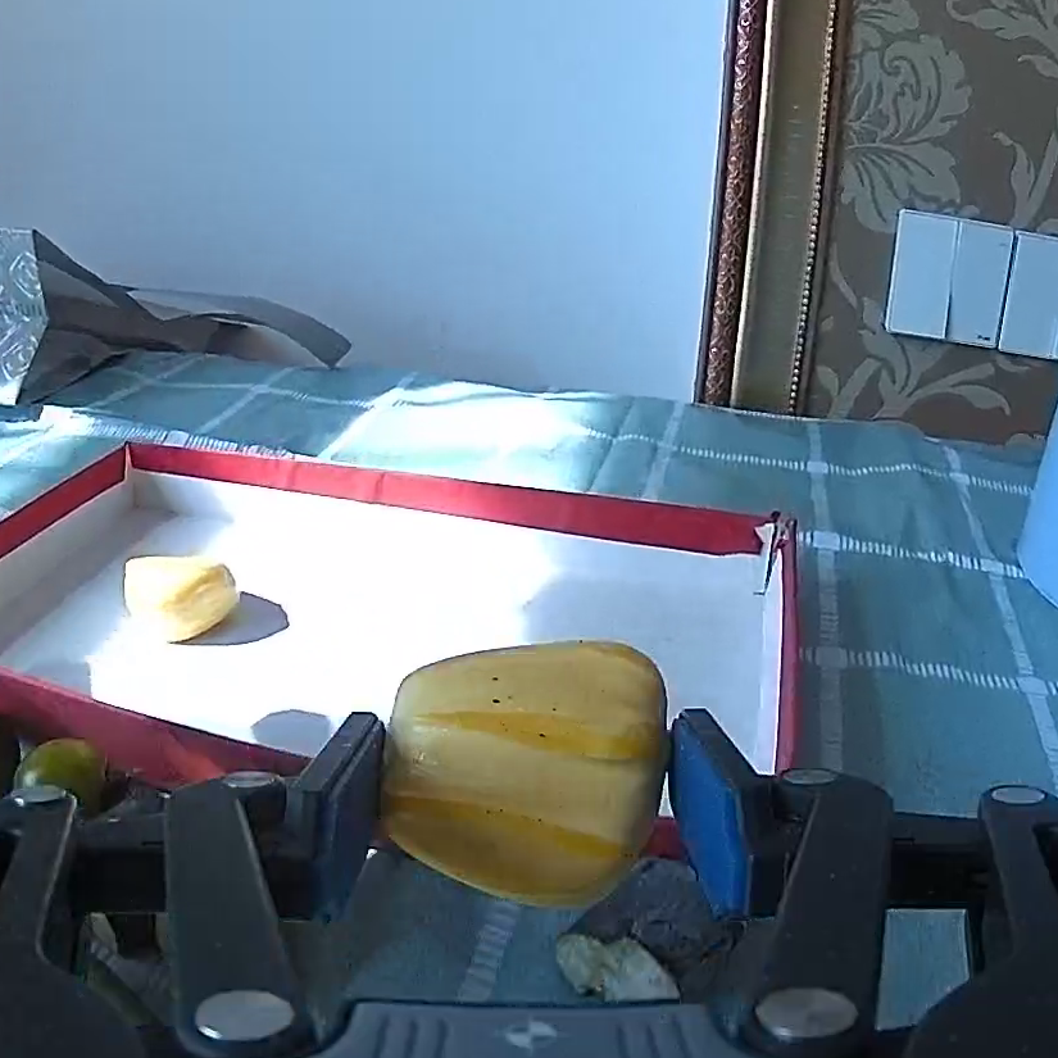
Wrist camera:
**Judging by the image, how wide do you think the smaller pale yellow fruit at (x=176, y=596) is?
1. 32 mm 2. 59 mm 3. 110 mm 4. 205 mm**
1. 32 mm

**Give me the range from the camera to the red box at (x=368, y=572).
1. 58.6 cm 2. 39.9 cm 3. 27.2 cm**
2. 39.9 cm

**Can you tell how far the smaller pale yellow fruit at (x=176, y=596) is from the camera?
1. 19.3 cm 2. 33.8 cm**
2. 33.8 cm

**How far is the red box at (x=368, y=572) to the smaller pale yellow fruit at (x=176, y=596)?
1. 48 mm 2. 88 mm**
2. 88 mm

